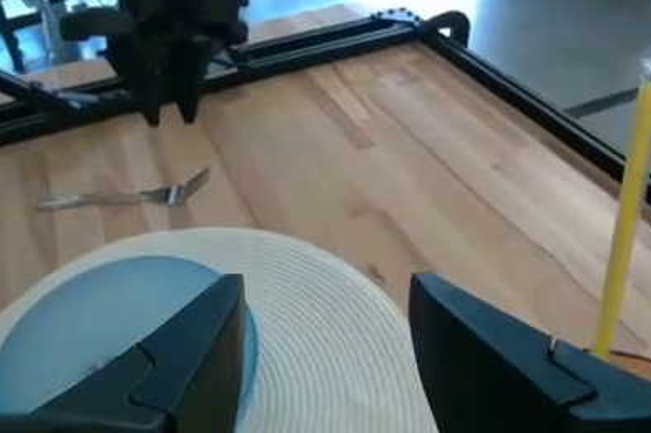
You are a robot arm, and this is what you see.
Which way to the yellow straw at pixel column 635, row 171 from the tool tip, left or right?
For the yellow straw at pixel column 635, row 171, it's right.
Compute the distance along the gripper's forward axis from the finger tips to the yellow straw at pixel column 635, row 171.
The yellow straw at pixel column 635, row 171: 9.2 cm.
